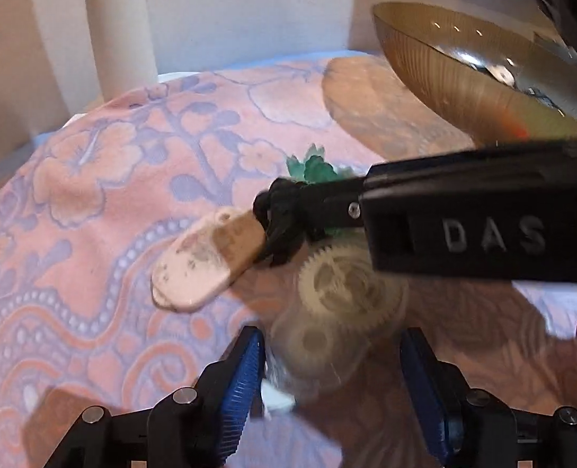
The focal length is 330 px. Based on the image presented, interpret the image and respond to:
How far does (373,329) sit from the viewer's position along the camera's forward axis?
112mm

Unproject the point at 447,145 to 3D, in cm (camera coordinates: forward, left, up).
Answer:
(20.5, -11.0, 6.4)

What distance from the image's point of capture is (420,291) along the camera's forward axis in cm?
13.5

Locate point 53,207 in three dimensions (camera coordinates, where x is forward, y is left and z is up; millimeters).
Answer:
(164, 147, 18)

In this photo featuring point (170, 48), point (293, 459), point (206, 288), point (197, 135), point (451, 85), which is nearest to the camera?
point (293, 459)

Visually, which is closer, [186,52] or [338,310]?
[338,310]

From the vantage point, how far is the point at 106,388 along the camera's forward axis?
107mm

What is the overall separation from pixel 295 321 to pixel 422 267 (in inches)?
2.46

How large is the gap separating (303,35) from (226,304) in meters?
0.317

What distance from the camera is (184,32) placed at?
0.869 feet

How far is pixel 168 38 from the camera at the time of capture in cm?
26.2

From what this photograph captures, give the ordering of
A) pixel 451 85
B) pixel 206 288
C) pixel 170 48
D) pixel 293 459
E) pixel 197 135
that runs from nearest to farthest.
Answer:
pixel 293 459 < pixel 206 288 < pixel 451 85 < pixel 197 135 < pixel 170 48

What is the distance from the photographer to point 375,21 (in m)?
0.195

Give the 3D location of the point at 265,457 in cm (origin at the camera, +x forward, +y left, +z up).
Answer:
(9.3, 1.0, -7.6)

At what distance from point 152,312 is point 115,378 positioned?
0.034m

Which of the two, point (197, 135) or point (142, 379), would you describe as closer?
point (142, 379)

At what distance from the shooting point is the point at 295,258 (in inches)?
5.74

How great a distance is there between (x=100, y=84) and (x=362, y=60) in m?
0.234

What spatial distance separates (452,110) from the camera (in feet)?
0.582

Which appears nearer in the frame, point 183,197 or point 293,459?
point 293,459

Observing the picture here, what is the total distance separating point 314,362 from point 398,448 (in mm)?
45

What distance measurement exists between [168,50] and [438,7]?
0.292 metres

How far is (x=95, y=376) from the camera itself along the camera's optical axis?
109 mm
